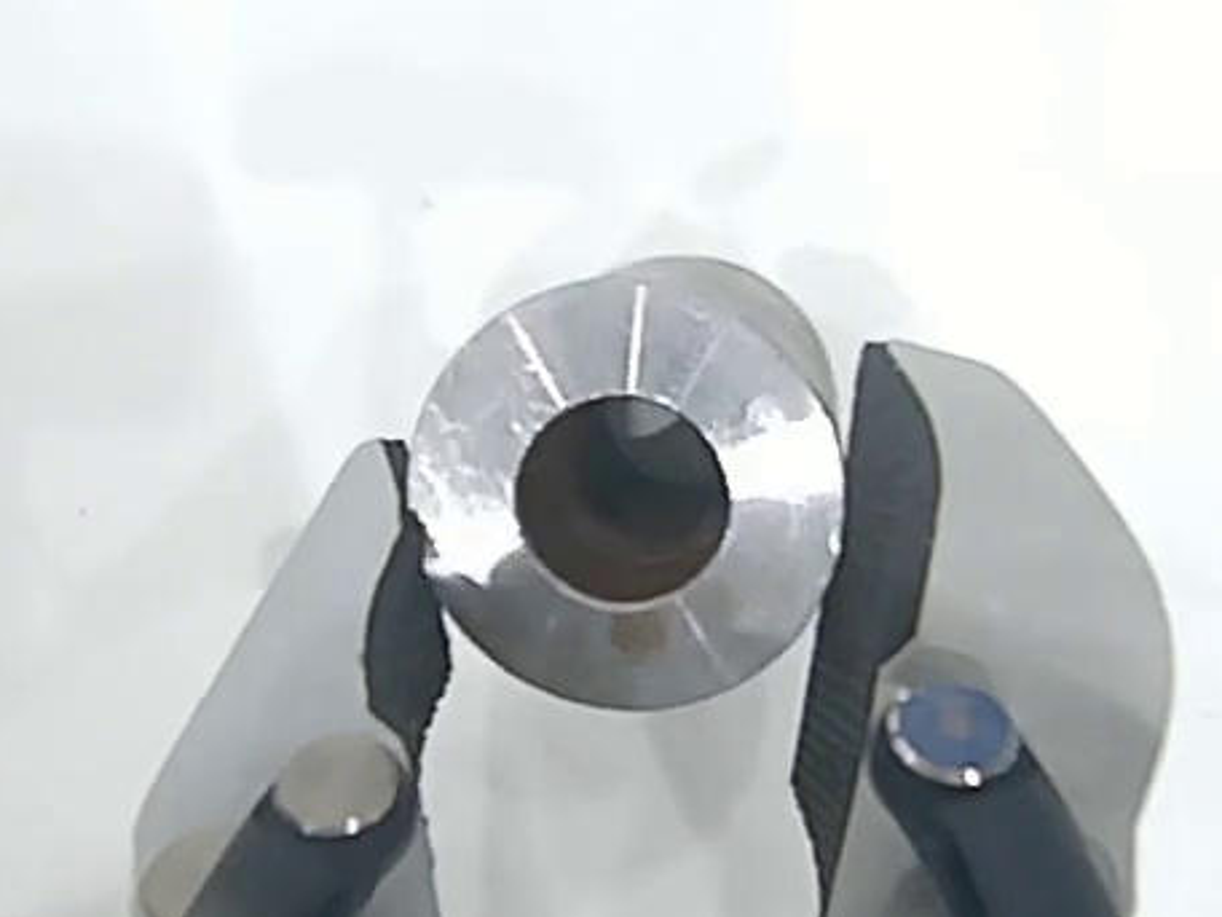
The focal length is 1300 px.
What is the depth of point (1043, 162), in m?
0.15
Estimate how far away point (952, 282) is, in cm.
15.3
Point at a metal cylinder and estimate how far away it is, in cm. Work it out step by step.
Position in the image: (628, 481)
Edge pixels: (577, 283), (690, 700)
Size in pixels = sqrt((690 - 577)**2 + (700 - 283)**2) = 432 px
Real size ~ 3.5 cm
Distance from the camera = focal length * real size / size in pixels = 1300 * 3.5 / 432 = 10.5 cm
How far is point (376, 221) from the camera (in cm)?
16.0
